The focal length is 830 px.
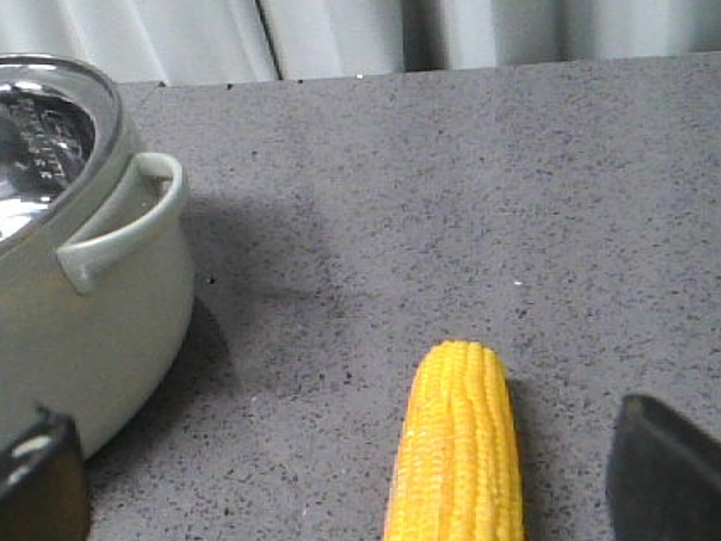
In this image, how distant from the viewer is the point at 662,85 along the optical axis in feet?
1.894

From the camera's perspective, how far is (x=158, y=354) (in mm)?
402

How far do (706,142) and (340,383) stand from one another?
27.9 cm

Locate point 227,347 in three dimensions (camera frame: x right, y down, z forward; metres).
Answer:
(-0.073, 0.042, 0.454)

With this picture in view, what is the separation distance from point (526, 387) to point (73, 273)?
210 mm

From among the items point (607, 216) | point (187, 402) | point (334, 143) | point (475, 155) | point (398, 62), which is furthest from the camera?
point (398, 62)

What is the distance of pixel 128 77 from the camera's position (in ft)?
2.433

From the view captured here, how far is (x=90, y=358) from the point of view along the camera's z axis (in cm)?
36.5

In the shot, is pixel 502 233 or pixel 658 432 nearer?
pixel 658 432

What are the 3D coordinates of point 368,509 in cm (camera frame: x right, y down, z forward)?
(0.3, 10.1, 35.9)

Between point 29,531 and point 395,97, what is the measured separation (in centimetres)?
57.2

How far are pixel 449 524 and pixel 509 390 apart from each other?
0.113 meters

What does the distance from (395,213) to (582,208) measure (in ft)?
0.368

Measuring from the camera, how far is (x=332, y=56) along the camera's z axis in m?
0.672

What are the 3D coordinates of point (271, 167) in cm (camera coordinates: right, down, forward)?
(-6.4, -7.3, 58.8)

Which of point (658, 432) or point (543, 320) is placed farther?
point (543, 320)

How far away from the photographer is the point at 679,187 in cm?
49.0

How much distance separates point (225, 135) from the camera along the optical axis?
636mm

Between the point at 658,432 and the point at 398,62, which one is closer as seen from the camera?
the point at 658,432

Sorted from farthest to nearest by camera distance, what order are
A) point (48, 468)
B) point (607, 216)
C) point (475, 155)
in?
point (475, 155)
point (607, 216)
point (48, 468)

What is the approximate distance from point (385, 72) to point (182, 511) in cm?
41.7

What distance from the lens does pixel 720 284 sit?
424 millimetres

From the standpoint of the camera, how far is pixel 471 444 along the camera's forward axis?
32.0 centimetres
